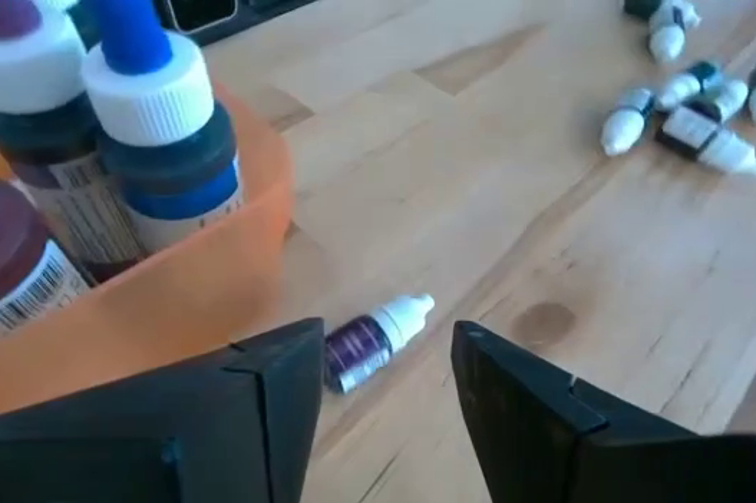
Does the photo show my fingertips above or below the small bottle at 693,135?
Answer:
below
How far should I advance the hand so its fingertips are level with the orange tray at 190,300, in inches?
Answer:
0.9
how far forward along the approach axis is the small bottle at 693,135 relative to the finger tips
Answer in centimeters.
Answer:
14.2
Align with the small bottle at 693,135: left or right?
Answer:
right
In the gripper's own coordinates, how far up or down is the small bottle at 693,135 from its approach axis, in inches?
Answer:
up by 1.2
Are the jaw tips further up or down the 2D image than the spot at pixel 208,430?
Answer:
up
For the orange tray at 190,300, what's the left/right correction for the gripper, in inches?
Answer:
left by 2.2
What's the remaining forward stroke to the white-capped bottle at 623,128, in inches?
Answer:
5.7
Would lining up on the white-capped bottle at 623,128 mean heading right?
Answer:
yes
